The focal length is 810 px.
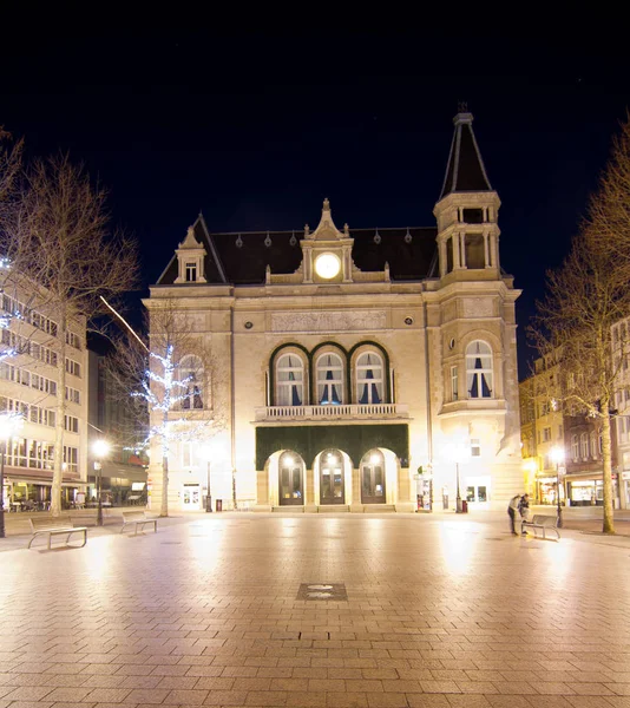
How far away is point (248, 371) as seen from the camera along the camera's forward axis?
5659 cm

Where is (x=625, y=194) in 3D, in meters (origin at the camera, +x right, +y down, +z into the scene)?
(8.64, -4.45, 22.48)

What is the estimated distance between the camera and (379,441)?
54594 mm

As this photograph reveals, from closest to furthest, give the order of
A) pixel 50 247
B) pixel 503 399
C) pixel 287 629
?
1. pixel 287 629
2. pixel 50 247
3. pixel 503 399

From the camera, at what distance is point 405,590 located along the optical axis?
14453mm

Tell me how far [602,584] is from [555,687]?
26.9ft

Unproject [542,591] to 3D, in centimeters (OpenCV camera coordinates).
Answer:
(402, 420, 1430)

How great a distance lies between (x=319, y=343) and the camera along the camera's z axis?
186ft

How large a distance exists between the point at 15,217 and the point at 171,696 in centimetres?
2604

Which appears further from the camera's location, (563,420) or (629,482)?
(563,420)

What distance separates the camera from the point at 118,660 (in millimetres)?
8961

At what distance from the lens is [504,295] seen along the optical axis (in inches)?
2222

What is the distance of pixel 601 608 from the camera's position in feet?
41.0

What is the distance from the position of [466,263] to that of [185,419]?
21598 mm

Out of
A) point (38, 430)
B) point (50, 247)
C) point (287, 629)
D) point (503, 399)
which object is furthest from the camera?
point (38, 430)

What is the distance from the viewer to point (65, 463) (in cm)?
7481

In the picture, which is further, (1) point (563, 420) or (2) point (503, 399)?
(1) point (563, 420)

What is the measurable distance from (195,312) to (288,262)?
8.69 m

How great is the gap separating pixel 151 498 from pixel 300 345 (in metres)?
14.7

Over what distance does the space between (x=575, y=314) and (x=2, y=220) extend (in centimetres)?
2142

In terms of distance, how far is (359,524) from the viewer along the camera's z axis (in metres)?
35.9

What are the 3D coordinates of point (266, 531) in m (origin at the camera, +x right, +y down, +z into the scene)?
(-1.85, 6.70, 30.53)

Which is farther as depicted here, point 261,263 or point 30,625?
point 261,263
